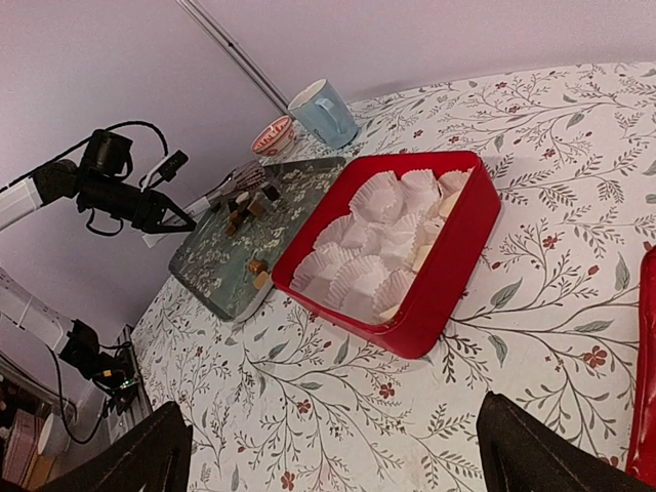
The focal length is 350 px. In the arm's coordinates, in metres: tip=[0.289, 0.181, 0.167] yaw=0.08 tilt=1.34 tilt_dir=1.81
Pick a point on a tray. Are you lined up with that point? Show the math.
Tray: at (408, 335)
Spot straight below the gripper: (478, 474)
Offset right in the image ≈ -0.020 m
Offset up in the image ≈ 0.105 m
Image right, in the arm's axes = (cos(yaw), sin(yaw)) = (cos(0.08), sin(0.08)) = (0.997, 0.080)
Image up, in the arm's axes = (-sin(yaw), cos(yaw)) = (-0.080, 0.997)
Move = offset right × image right + offset up × image up = -0.020 × (0.997, 0.080) + 0.105 × (-0.080, 0.997) = (-0.028, 0.103) m
Target = tip + move = (0.289, 0.181) + (-0.028, 0.103) = (0.261, 0.284) m
Length of the move = √((-0.028)² + 0.103²) = 0.107 m
Lined up (within 0.02 m)? 0.107 ≥ 0.02, so no
